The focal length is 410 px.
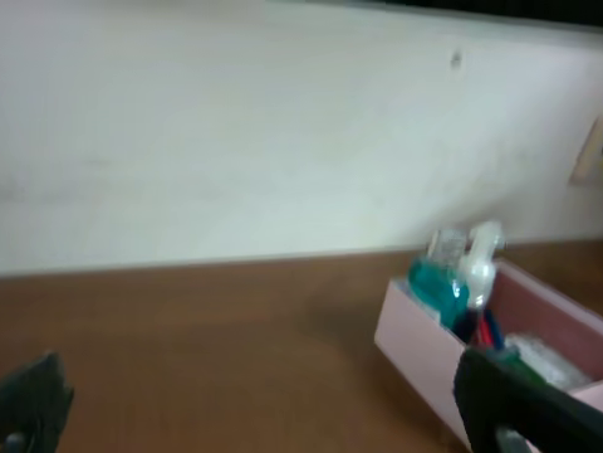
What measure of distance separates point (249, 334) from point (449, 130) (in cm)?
46.9

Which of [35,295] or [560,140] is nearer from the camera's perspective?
[35,295]

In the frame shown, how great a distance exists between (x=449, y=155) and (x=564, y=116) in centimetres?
23.4

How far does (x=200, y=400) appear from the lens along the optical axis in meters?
0.41

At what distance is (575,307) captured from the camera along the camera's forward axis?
0.51 metres

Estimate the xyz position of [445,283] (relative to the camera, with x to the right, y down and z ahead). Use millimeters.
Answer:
(150, 60, 442)

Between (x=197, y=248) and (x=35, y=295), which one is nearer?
(x=35, y=295)

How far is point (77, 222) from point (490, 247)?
21.24 inches

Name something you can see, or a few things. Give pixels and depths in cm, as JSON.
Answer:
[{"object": "blurred container", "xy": [416, 342], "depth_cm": 47.0}, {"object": "pale back wall", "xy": [179, 126], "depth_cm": 55.1}]

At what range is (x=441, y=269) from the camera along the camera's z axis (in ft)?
1.47

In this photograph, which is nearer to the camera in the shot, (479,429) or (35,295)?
(479,429)

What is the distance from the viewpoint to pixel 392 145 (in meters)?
0.68

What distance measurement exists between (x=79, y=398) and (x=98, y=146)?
1.036ft

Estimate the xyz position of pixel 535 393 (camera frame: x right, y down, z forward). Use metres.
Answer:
(0.041, 0.029, 0.074)

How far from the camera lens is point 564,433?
0.07 meters

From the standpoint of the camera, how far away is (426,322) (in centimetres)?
45.2

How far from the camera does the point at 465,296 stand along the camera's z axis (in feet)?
1.45

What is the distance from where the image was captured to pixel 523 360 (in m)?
0.49
